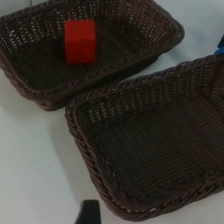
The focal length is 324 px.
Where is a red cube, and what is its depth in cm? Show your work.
Position in the image: (80, 40)
Opposite edges: (80, 20), (80, 63)
Apparent span = 63 - 20 = 43 px
True span ≈ 6.9 cm
Depth = focal length × true span / apparent span = 324 × 6.9 / 43 = 52.0 cm
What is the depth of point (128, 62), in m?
0.486
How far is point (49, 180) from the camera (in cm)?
45.0
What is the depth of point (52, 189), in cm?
44.2
